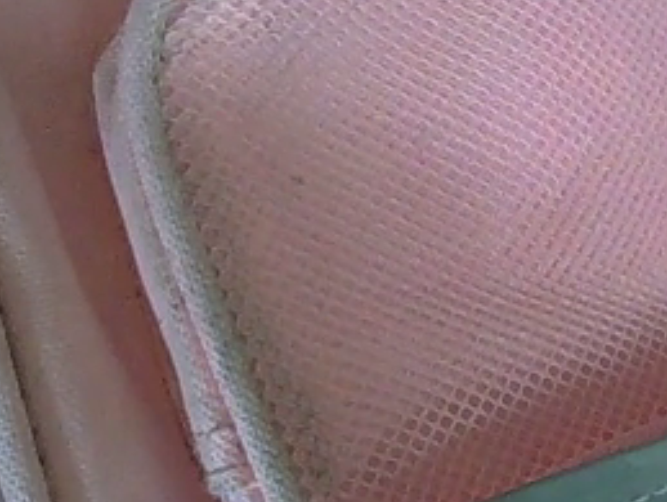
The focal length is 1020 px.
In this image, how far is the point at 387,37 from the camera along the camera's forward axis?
0.146m

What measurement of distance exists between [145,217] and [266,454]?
31 mm

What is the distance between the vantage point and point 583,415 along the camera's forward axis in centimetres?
13.9

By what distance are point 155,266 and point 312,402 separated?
2.5 centimetres

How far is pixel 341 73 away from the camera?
0.142 m

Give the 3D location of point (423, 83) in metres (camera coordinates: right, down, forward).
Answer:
(0.013, -0.023, 0.146)

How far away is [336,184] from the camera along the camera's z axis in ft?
0.451

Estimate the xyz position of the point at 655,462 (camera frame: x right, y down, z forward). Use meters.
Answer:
(0.044, 0.029, 0.133)

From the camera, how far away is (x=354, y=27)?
0.144 meters

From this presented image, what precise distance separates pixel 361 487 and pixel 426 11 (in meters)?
0.068

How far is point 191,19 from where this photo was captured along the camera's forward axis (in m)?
0.134

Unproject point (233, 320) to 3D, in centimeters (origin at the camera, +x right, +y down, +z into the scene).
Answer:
(-1.2, 0.9, 12.7)

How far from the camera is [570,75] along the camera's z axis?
157 mm

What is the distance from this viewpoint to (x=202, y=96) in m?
0.133

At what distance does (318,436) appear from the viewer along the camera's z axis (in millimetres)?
127
